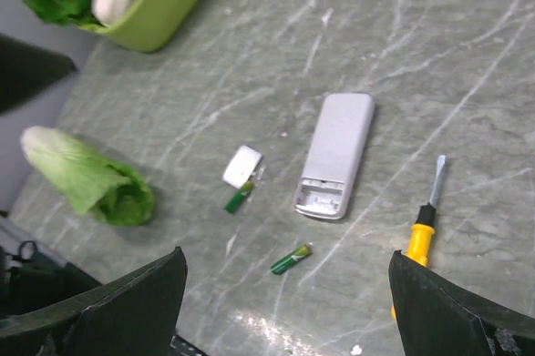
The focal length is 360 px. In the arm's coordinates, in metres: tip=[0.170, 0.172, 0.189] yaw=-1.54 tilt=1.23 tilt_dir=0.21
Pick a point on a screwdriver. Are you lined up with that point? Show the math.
Screwdriver: at (422, 234)
Spot straight below the gripper: (392, 298)
Gap right in the picture ≈ 0.033 m
Gap up in the picture ≈ 0.049 m
Picture right, in the arm's axes = (cos(yaw), sin(yaw)) = (cos(-1.54), sin(-1.54)) = (0.031, -1.000)
Picture up, in the arm's axes = (-sin(yaw), cos(yaw)) = (1.000, 0.031)
Move = gap right × picture right + gap up × picture up = 0.033 × (0.031, -1.000) + 0.049 × (1.000, 0.031) = (0.050, -0.031) m
Goal = tip + move = (0.170, 0.172) + (0.050, -0.031) = (0.220, 0.141) m
Length of the move = √(0.050² + (-0.031)²) = 0.059 m
Lined up (within 0.02 m)? 0.059 ≥ 0.02, so no
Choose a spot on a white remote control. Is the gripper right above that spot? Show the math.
White remote control: at (324, 187)
Spot straight below the gripper: (392, 298)
Gap right in the picture ≈ -0.054 m
Gap up in the picture ≈ 0.107 m
Picture right, in the arm's axes = (cos(yaw), sin(yaw)) = (cos(-1.54), sin(-1.54)) = (0.031, -1.000)
Picture up, in the arm's axes = (-sin(yaw), cos(yaw)) = (1.000, 0.031)
Move = gap right × picture right + gap up × picture up = -0.054 × (0.031, -1.000) + 0.107 × (1.000, 0.031) = (0.105, 0.057) m
Goal = tip + move = (0.170, 0.172) + (0.105, 0.057) = (0.275, 0.229) m
Length of the move = √(0.105² + 0.057²) = 0.119 m
Lined up (within 0.02 m)? 0.119 ≥ 0.02, so no
